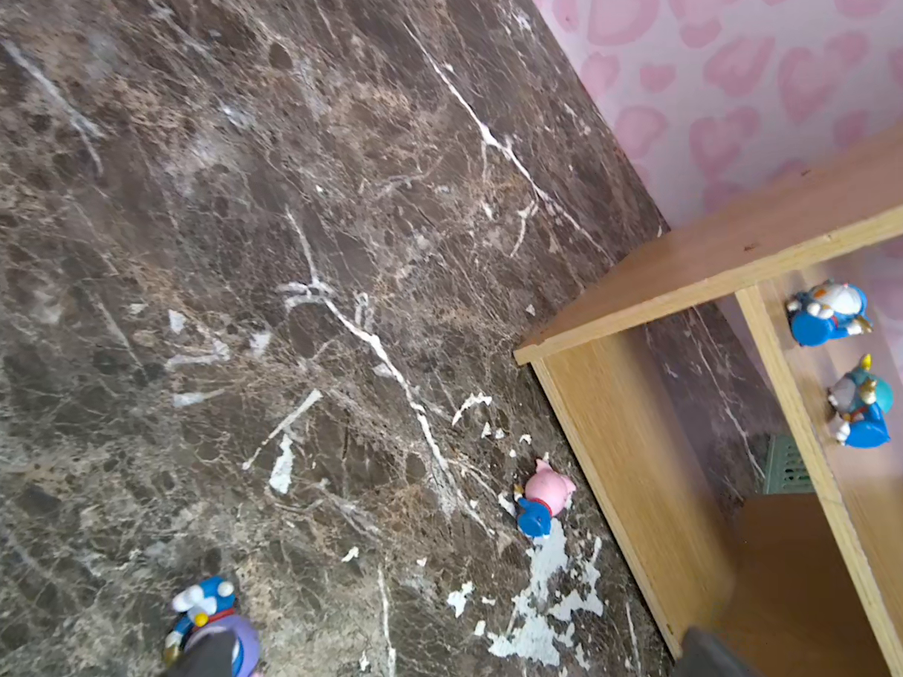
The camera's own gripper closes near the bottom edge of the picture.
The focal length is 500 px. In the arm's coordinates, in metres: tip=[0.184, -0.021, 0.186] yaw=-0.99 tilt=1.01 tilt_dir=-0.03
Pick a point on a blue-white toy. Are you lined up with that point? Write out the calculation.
Blue-white toy: pixel (206, 609)
Where the gripper would land if lowered straight down: (204, 595)
Gap right in the picture ≈ 0.002 m
Gap up in the picture ≈ -0.006 m
Picture right, in the arm's axes = (cos(yaw), sin(yaw)) = (cos(-0.99), sin(-0.99)) = (0.549, -0.836)
Picture up, in the arm's axes = (-sin(yaw), cos(yaw)) = (0.836, 0.549)
Move = gap right × picture right + gap up × picture up = 0.002 × (0.549, -0.836) + (-0.006) × (0.836, 0.549) = (-0.004, -0.005) m
Target = tip + move = (0.184, -0.021) + (-0.004, -0.005) = (0.180, -0.026) m
Length of the move = √((-0.004)² + (-0.005)²) = 0.006 m
Lined up (within 0.02 m)? 0.006 < 0.02, so yes
